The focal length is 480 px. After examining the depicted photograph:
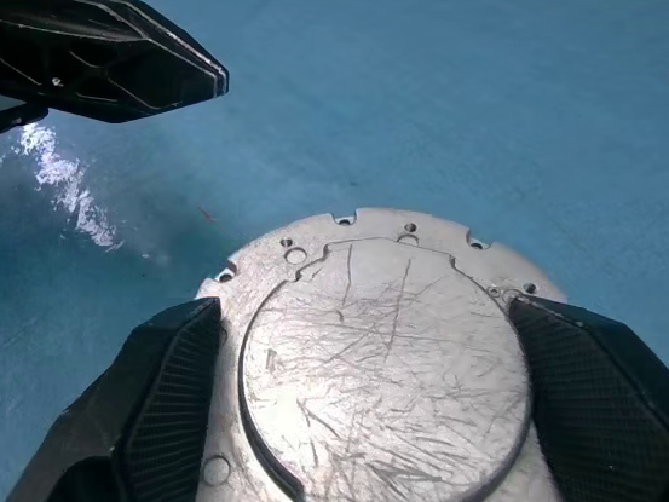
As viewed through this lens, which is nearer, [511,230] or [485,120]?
[511,230]

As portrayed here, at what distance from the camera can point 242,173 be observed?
0.681 feet

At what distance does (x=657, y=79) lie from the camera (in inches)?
9.44

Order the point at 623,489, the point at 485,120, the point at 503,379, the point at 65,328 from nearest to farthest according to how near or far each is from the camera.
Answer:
1. the point at 623,489
2. the point at 503,379
3. the point at 65,328
4. the point at 485,120

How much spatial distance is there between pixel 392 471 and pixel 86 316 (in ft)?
0.424

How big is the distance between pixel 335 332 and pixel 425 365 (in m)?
0.018

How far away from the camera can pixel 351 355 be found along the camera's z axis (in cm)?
9.1

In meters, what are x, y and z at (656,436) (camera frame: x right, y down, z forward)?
(0.041, 0.024, 0.062)

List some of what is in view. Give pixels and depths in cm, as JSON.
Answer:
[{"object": "lid", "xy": [382, 374], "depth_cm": 8.8}]

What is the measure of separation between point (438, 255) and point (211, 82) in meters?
0.068

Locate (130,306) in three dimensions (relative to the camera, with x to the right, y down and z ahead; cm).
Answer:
(-7.2, 2.0, 16.3)

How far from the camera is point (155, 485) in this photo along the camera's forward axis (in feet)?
0.214

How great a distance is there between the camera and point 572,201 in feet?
0.619

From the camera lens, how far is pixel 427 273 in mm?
104

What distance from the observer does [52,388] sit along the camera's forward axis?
0.145m

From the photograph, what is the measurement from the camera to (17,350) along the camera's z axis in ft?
0.504

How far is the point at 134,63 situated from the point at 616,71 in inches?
9.27

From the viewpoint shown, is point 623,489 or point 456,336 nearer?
point 623,489
